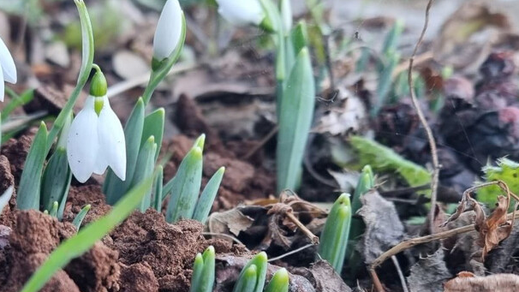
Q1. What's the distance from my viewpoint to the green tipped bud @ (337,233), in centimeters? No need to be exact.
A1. 26 cm.

